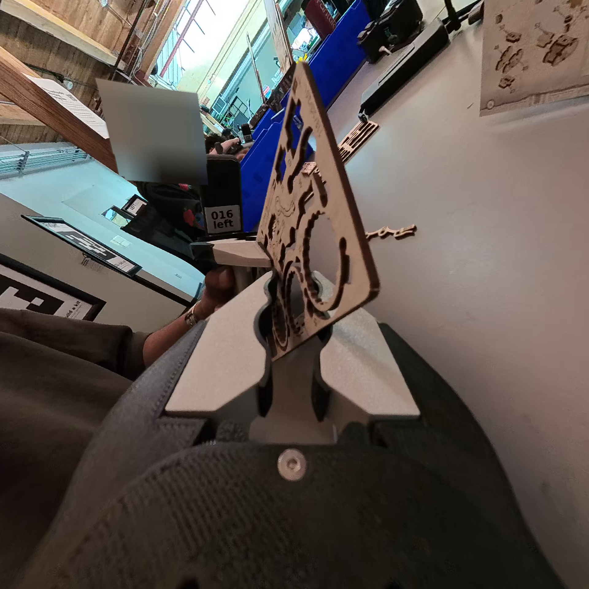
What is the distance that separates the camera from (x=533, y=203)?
0.14 metres

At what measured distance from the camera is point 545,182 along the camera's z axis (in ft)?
0.46

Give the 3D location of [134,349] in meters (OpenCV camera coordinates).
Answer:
(-0.250, 0.087, 0.386)

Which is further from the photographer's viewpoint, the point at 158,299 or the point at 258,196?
the point at 158,299

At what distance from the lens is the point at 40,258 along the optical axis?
3261 millimetres

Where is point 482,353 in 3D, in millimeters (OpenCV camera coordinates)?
(91, 29, 120)

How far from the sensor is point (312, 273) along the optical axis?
12.8 centimetres

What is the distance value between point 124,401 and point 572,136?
248 mm

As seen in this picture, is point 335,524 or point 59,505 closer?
point 335,524

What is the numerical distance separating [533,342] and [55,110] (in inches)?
91.50

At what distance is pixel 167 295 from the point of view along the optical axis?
1.03 metres

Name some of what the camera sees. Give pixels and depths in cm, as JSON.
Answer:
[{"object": "sheet", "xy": [318, 207], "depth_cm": 9.1}]

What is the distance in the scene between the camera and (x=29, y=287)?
0.69 m

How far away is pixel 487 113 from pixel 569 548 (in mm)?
254

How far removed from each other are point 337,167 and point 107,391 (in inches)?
14.18

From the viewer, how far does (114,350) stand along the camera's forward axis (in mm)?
372

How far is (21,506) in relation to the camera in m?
0.19

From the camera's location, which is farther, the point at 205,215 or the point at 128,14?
the point at 128,14
